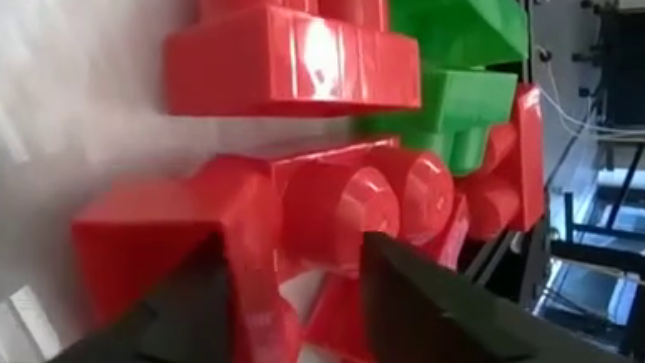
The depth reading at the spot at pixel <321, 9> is 13.1 cm.
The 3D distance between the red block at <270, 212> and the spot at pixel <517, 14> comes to 15.7 cm.
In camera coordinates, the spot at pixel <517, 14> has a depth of 22.3 cm.
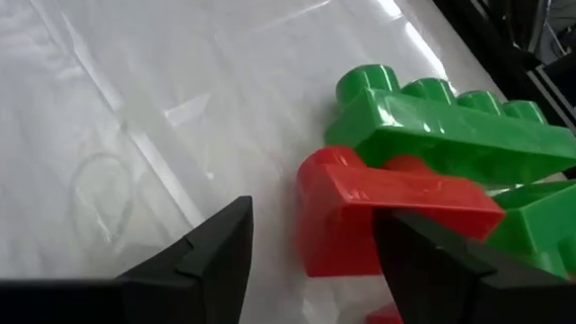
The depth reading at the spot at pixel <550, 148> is 15.6 cm.
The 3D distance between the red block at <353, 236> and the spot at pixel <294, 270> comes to 3.4 cm.
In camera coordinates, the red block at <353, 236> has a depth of 10.4 cm.
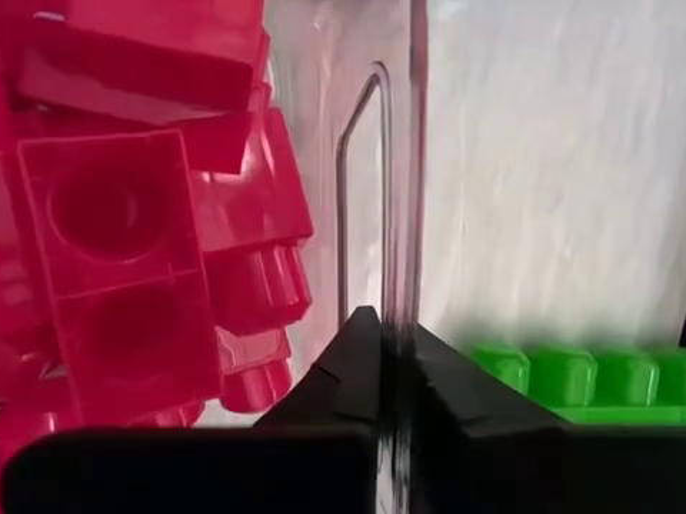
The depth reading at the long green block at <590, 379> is 19.6 cm.
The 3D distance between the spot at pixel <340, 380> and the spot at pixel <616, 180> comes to 18.4 cm.
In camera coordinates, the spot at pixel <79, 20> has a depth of 8.1 cm.
